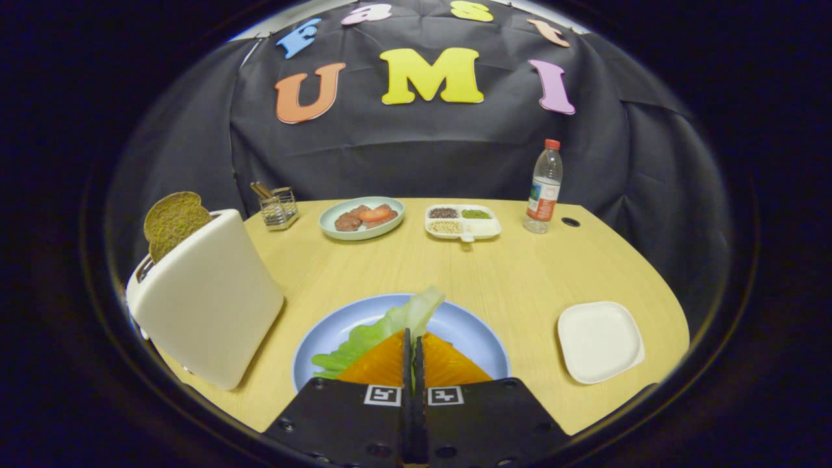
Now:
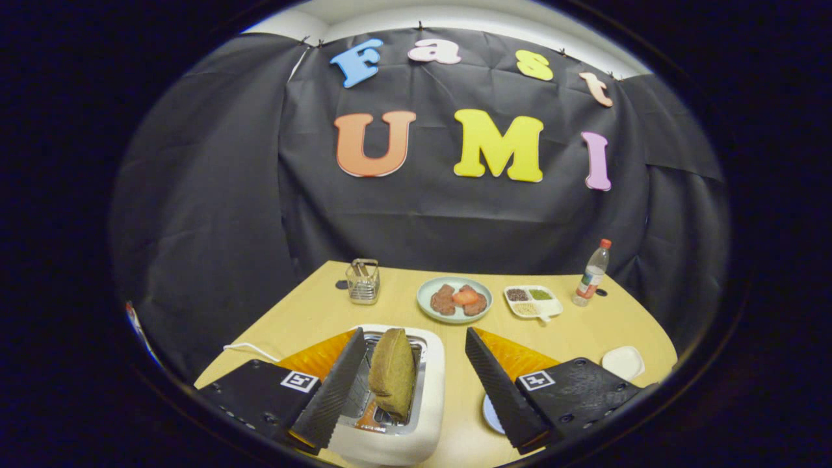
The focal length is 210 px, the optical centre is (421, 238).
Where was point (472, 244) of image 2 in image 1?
[408, 171]
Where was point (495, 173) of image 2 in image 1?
[427, 97]
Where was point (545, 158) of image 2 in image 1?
[485, 81]
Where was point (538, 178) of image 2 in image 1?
[478, 99]
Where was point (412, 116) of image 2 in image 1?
[342, 65]
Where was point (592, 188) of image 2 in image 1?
[549, 109]
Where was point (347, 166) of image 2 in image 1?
[284, 116]
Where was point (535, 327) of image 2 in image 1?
[454, 251]
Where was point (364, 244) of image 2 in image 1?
[303, 182]
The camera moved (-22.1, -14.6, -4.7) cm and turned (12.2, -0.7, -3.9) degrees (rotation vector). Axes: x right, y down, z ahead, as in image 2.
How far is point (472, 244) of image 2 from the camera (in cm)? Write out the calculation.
Match in image 1: (408, 171)
Lens distortion: too large to triangulate
Depth ≈ 79.0 cm
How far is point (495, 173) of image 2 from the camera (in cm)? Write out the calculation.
Match in image 1: (427, 97)
Lens distortion: too large to triangulate
Depth ≈ 71.6 cm
